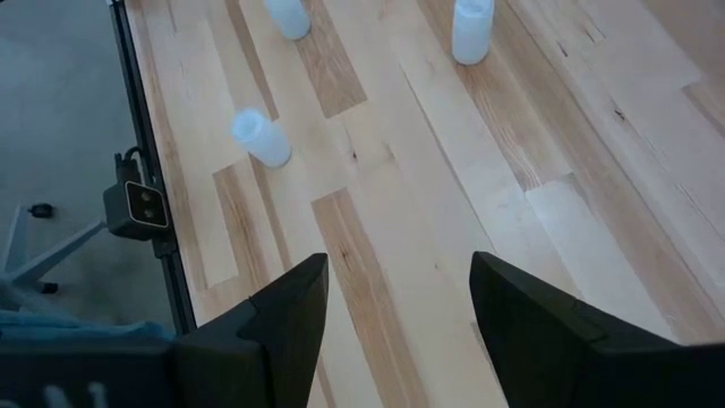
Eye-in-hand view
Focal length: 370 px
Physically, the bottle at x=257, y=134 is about 0.064 m in length.
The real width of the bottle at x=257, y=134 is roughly 0.033 m.
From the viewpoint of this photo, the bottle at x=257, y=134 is 0.311 m away.
